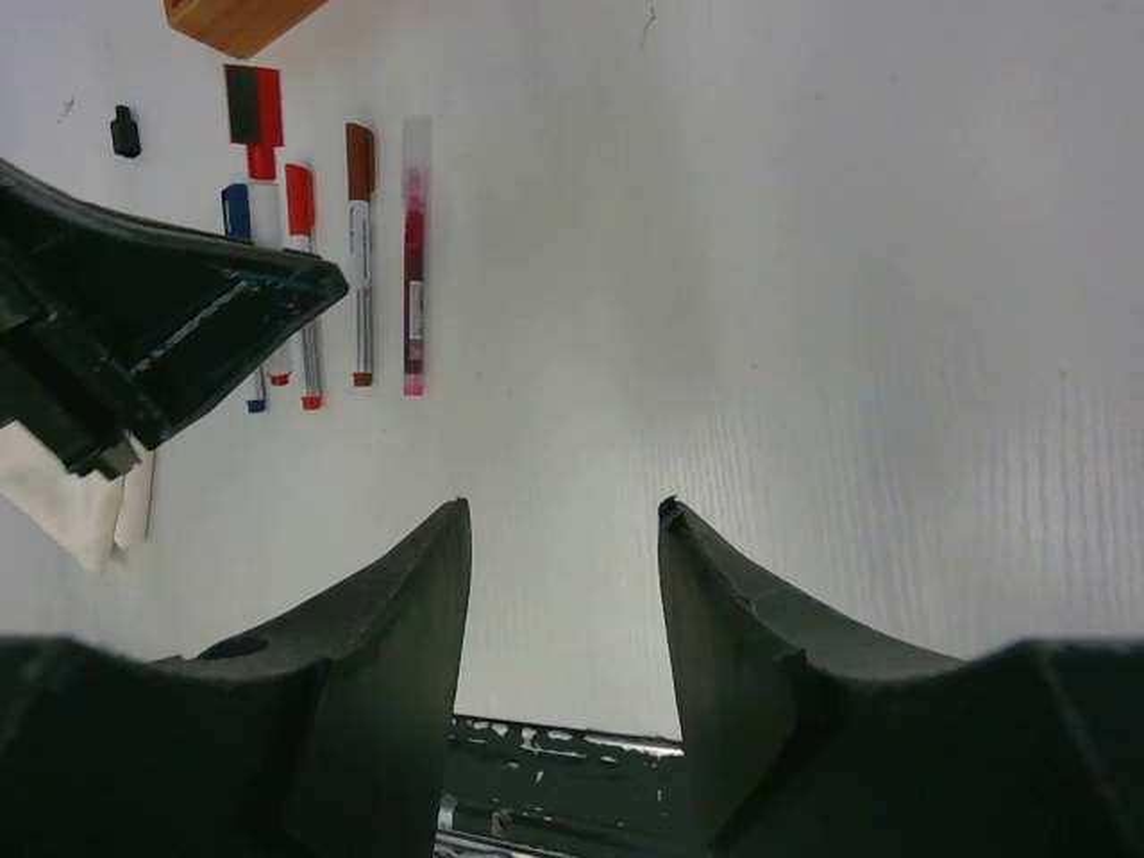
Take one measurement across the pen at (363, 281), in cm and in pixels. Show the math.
Physical size ≈ 13.7 cm
Edges: (359, 125), (366, 384)
Size in the image = √((366 - 359)² + (384 - 125)²) = 259 px
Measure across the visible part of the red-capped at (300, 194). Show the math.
Physical size ≈ 3.9 cm
Edges: (298, 164), (303, 234)
Size in the image = √((303 - 298)² + (234 - 164)²) = 70 px
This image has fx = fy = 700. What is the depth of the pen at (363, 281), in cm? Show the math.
Depth = focal length × physical size / size in the image = 700 × 13.7 / 259 = 37.0 cm
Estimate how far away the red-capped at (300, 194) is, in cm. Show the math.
Depth = focal length × physical size / size in the image = 700 × 3.9 / 70 = 39.0 cm
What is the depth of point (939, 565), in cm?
24.8
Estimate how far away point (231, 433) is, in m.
0.441
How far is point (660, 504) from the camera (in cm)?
30.0
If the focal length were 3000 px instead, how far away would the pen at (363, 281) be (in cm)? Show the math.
Depth = focal length × physical size / size in the image = 3000 × 13.7 / 259 = 158.7 cm
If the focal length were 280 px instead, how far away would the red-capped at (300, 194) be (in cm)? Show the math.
Depth = focal length × physical size / size in the image = 280 × 3.9 / 70 = 15.6 cm
